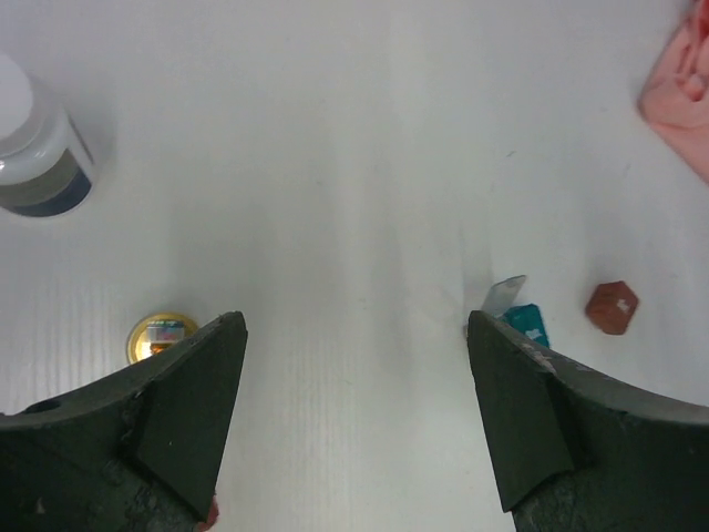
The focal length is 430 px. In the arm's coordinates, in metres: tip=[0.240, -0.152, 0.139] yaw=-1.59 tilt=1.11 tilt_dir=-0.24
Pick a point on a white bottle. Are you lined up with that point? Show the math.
White bottle: pixel (45, 157)
Spot straight below the gripper: (275, 332)
Gap right in the image ≈ -0.108 m
Gap up in the image ≈ 0.066 m
Image right, in the arm's axes = (cos(yaw), sin(yaw)) = (cos(-1.59), sin(-1.59)) = (-0.019, -1.000)
Image up, in the arm's axes = (-sin(yaw), cos(yaw)) = (1.000, -0.019)
Move = gap right × image right + gap up × image up = -0.108 × (-0.019, -1.000) + 0.066 × (1.000, -0.019) = (0.068, 0.107) m
New position = tip + move = (0.240, -0.152) + (0.068, 0.107) = (0.308, -0.045) m
Length of the move = √(0.068² + 0.107²) = 0.127 m
Lined up (within 0.02 m)? 0.127 ≥ 0.02, so no
